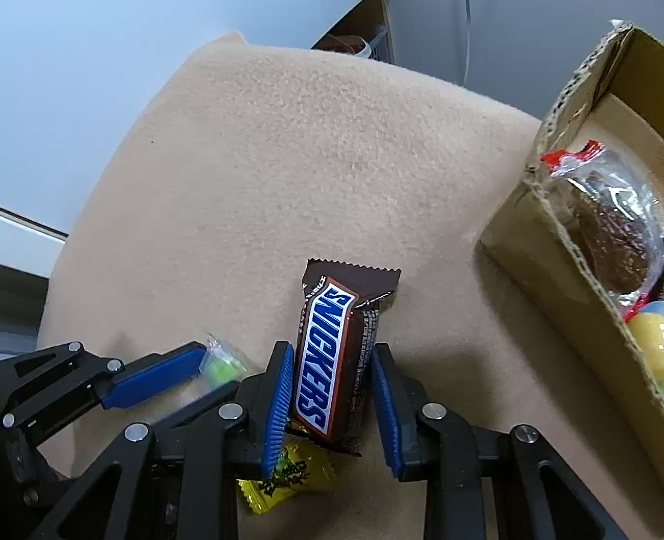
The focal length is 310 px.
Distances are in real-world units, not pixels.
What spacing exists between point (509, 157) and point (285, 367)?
0.452ft

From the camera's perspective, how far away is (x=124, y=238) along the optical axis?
0.580 feet

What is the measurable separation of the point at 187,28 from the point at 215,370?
0.945 ft

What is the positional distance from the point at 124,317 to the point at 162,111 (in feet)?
0.527

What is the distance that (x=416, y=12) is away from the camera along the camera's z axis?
43.4cm

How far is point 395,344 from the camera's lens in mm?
125

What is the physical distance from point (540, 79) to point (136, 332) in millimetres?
683

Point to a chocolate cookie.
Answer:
(611,241)

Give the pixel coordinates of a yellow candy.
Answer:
[285, 476]

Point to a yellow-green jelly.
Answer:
(662, 348)

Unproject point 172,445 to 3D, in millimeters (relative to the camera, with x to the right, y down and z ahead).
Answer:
(-41, 45, 64)

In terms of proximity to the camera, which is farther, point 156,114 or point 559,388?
point 156,114

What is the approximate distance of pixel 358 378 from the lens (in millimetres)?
109

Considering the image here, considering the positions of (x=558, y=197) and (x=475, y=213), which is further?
(x=475, y=213)

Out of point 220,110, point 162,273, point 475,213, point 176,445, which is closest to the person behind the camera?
point 176,445

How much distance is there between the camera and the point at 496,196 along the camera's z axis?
12.7 cm

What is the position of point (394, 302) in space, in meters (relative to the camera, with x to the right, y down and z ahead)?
(0.026, 0.014, 0.129)

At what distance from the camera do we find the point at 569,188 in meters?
0.087

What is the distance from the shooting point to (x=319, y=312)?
0.377 ft

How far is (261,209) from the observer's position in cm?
15.4

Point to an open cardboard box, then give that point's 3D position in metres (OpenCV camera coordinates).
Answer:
(576,277), at (0.063, 0.002, 0.063)
